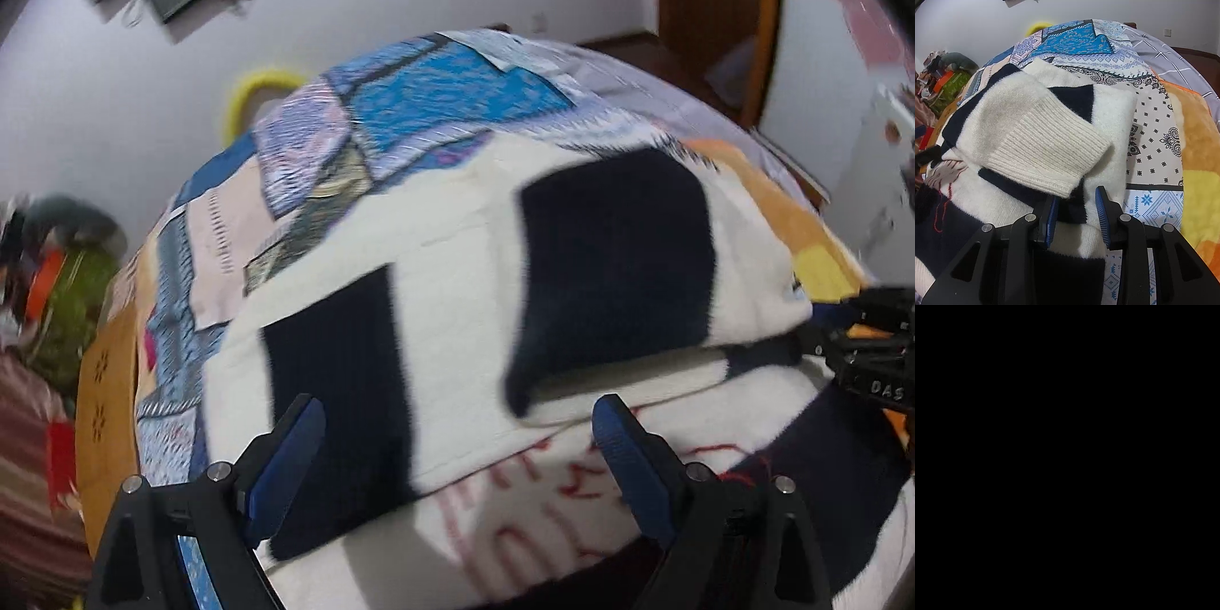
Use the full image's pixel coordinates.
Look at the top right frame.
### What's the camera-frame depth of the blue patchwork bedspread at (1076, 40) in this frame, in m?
0.391 metres, roughly.

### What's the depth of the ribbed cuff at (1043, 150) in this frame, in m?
0.103 metres, roughly.

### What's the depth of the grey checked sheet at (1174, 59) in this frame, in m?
0.247 metres, roughly.

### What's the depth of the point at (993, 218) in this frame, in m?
0.098 metres, roughly.

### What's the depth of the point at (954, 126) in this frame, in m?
0.110 metres, roughly.

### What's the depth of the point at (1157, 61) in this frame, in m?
0.271 metres, roughly.

